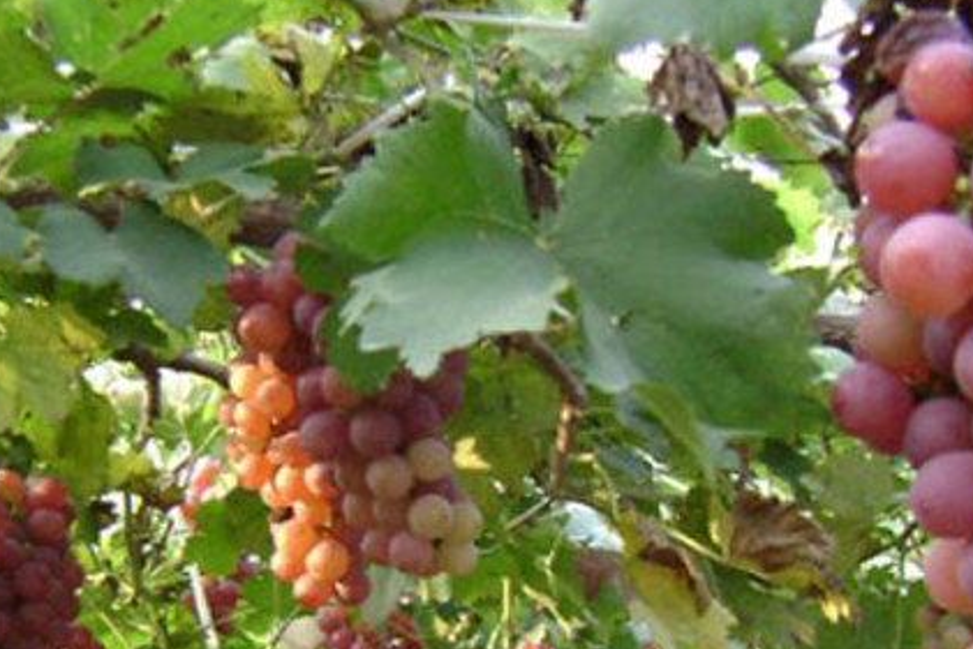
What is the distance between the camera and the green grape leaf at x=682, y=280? 71.9 cm
